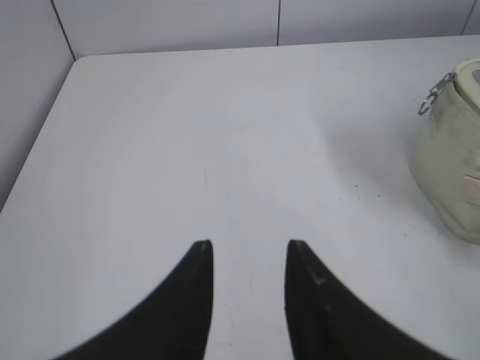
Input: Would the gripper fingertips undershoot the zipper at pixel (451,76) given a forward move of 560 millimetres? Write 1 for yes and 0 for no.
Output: 0
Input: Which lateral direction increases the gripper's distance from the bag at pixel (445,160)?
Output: left
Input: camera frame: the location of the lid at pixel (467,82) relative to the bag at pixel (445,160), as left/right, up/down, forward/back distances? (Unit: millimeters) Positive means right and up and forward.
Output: [7, 78, -26]
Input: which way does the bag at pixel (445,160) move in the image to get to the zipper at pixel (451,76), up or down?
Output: up
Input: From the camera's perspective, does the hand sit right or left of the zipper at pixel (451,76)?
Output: left
